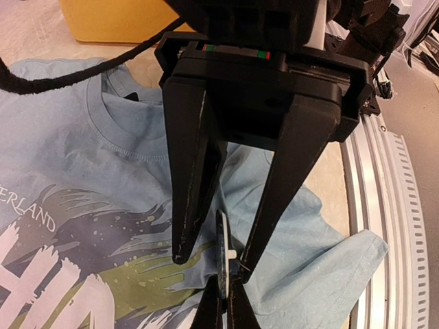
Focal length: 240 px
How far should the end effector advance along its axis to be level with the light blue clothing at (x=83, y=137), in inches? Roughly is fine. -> 6 inches forward.
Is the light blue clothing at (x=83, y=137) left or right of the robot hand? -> Left, as far as I can tell.
